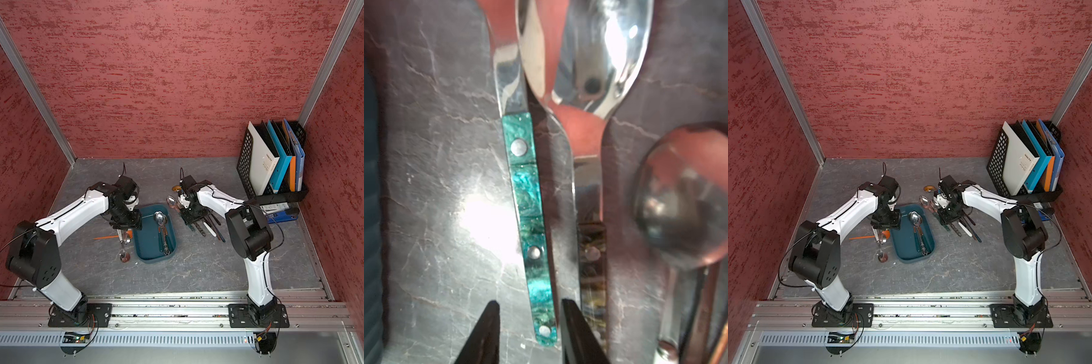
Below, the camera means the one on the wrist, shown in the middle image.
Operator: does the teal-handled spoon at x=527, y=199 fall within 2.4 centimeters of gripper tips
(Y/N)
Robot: N
